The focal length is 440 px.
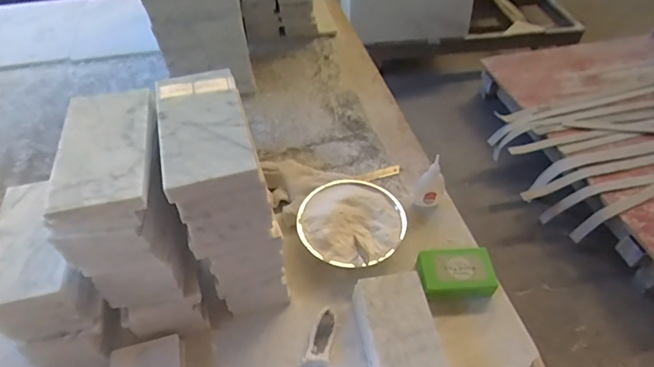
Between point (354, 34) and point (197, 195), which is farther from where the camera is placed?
point (354, 34)

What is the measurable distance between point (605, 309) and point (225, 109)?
146.0 cm

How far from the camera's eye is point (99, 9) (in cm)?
114.0

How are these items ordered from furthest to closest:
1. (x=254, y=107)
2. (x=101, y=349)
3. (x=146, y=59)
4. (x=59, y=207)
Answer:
(x=146, y=59), (x=254, y=107), (x=101, y=349), (x=59, y=207)

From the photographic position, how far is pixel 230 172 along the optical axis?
1.174ft

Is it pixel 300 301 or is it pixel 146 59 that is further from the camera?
pixel 146 59

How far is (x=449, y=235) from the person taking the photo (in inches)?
25.26

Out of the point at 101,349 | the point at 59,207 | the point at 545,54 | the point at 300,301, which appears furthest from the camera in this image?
the point at 545,54

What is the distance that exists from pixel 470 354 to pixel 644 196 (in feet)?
4.303

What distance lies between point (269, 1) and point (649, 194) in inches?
54.96

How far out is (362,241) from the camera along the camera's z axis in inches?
23.73

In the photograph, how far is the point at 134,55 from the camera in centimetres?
99.4

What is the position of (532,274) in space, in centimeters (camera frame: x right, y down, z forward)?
(70.3, 31.1, 148.9)

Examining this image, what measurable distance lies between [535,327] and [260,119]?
113.6 centimetres

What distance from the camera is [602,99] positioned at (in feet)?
6.336

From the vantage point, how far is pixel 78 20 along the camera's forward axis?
1094mm

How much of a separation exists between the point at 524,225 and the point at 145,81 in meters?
1.367

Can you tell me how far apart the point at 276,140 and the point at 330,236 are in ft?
0.896

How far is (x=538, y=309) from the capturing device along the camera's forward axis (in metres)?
1.429

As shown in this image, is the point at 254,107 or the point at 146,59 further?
the point at 146,59

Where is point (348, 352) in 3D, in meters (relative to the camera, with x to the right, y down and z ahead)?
(0.026, 0.202, 0.522)

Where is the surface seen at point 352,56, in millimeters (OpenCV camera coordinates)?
(59, -292, 1002)

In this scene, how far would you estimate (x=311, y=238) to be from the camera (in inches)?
23.45
